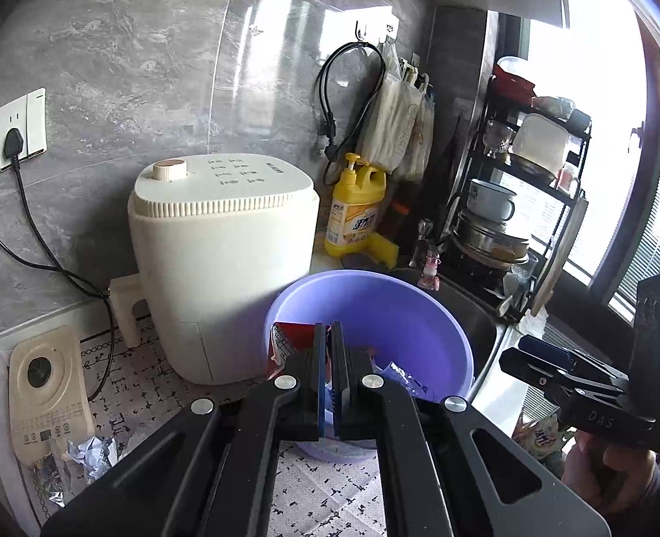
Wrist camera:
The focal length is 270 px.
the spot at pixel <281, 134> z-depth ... 17 inches.
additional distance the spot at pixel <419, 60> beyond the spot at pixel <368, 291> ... 9 inches.
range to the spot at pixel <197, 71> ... 11 inches.
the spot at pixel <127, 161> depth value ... 11 inches.
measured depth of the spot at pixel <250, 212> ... 8 inches.
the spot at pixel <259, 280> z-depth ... 10 inches.
